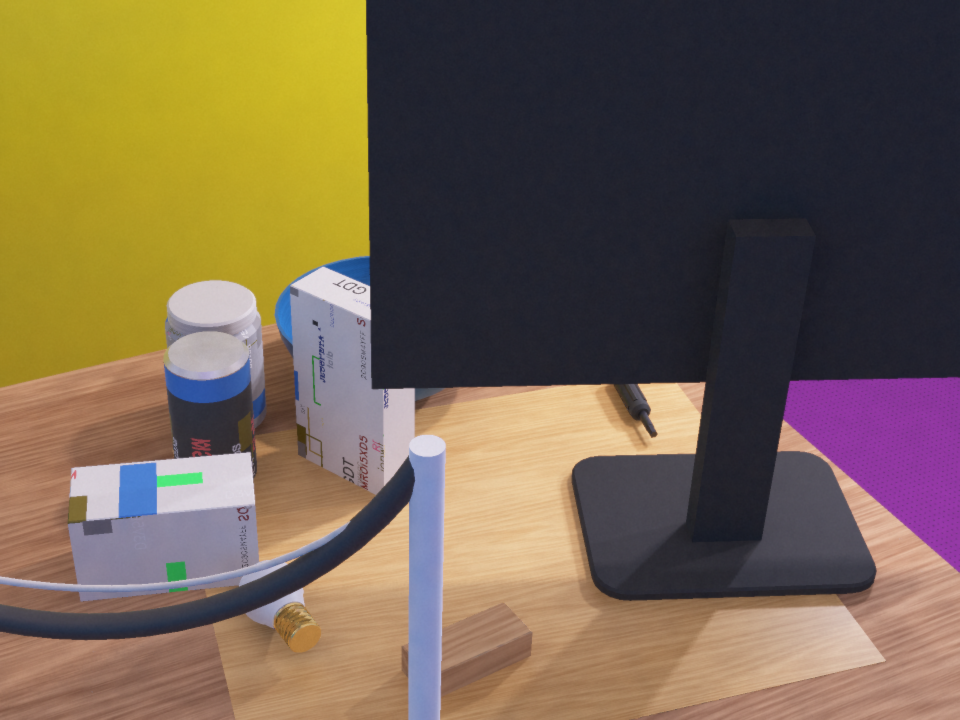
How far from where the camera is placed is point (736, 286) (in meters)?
1.001

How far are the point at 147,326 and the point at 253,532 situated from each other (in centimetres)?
60.2

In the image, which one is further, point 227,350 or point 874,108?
point 227,350

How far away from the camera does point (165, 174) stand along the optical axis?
1519mm

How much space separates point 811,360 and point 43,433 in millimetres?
643

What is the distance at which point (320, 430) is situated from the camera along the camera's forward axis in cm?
118.7

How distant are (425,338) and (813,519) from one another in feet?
1.172

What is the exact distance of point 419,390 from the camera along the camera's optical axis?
4.054 feet

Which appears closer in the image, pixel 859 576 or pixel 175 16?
pixel 859 576

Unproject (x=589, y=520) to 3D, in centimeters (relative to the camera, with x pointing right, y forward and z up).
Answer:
(8.7, 114.6, -12.7)

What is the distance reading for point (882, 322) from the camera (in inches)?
41.70

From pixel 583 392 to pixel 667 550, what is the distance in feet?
0.761

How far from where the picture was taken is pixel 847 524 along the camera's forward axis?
3.777 feet

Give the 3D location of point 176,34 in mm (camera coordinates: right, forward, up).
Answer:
(-303, 1447, 325)

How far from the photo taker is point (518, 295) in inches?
40.24

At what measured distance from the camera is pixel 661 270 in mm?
1020

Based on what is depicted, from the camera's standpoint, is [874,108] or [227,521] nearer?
[874,108]
